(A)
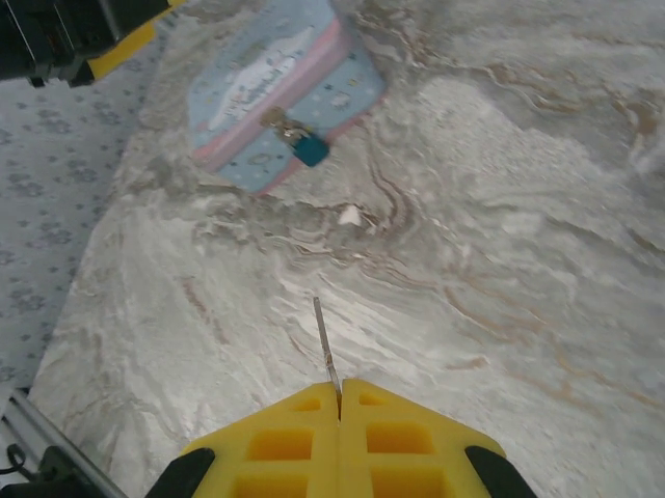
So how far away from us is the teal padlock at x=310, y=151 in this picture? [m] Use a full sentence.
From the viewpoint of this photo, the teal padlock at x=310, y=151 is 0.364 m away.

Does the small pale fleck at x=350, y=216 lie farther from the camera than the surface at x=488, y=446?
Yes.

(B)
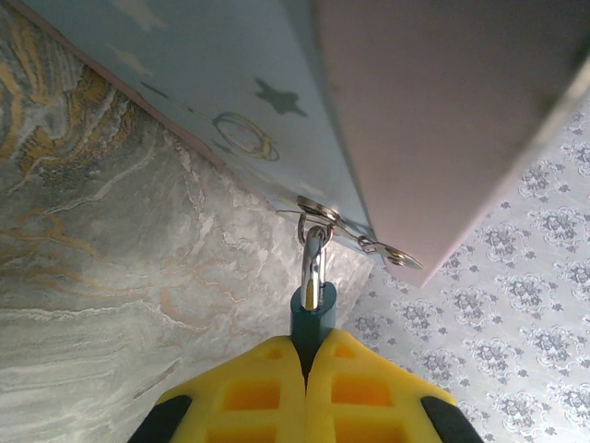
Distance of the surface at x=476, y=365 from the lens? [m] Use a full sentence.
In camera coordinates, the surface at x=476, y=365 has a depth of 0.585 m.

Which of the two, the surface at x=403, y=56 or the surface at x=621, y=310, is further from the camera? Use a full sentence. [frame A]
In terms of distance to the camera, between the surface at x=403, y=56 and the surface at x=621, y=310 the larger belongs to the surface at x=403, y=56.

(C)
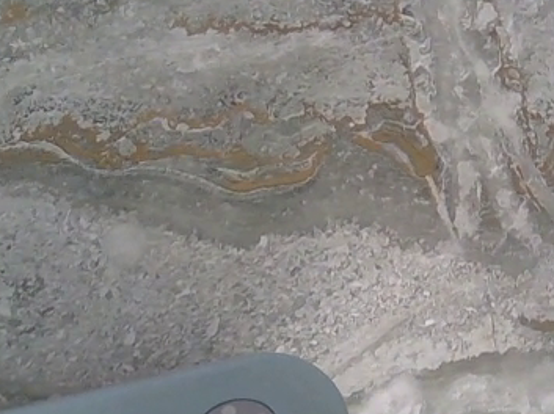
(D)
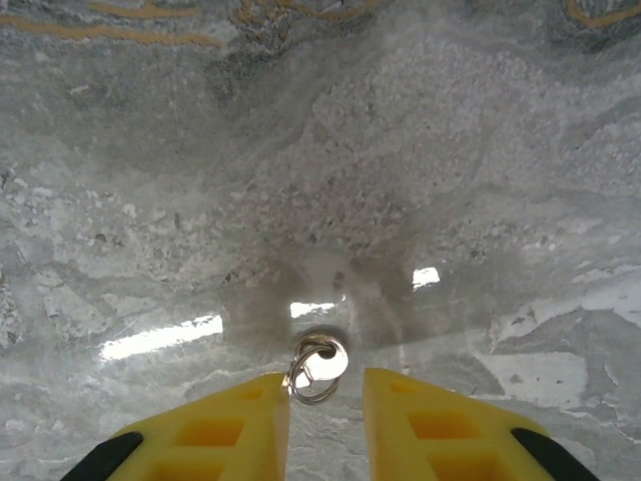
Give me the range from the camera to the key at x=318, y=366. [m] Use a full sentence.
The camera sees the key at x=318, y=366 at a depth of 0.105 m.

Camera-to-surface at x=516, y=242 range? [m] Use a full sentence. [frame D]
The estimated depth of the surface at x=516, y=242 from the camera is 0.094 m.

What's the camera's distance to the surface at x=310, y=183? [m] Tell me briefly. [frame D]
The surface at x=310, y=183 sits 0.087 m from the camera.

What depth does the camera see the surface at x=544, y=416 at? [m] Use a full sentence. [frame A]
From the lens, the surface at x=544, y=416 is about 0.208 m away.

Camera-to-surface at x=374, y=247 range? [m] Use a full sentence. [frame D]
From the lens, the surface at x=374, y=247 is about 0.093 m away.

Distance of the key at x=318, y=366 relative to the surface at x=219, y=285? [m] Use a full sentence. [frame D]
Going straight from the surface at x=219, y=285 to the key at x=318, y=366 covers 0.035 m.

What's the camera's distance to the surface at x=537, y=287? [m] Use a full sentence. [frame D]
The surface at x=537, y=287 lies at roughly 0.099 m from the camera.

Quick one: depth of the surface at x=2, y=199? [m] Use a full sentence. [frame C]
The camera sees the surface at x=2, y=199 at a depth of 0.181 m.

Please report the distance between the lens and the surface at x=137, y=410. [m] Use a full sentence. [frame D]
Seen from the camera, the surface at x=137, y=410 lies at a depth of 0.110 m.

